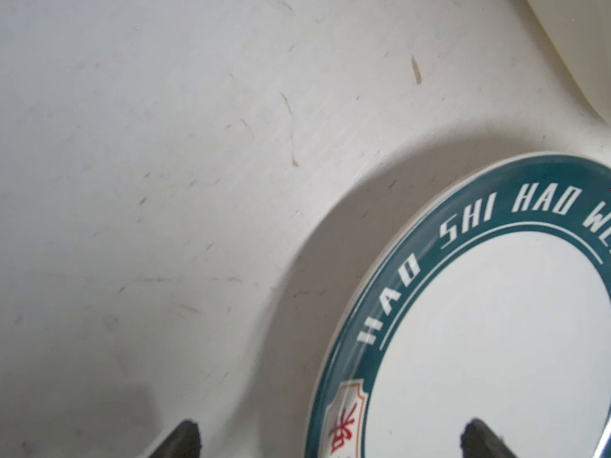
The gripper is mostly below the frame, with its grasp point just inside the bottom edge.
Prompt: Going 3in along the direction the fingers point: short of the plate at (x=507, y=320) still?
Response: No.

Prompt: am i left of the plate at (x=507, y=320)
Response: Yes.

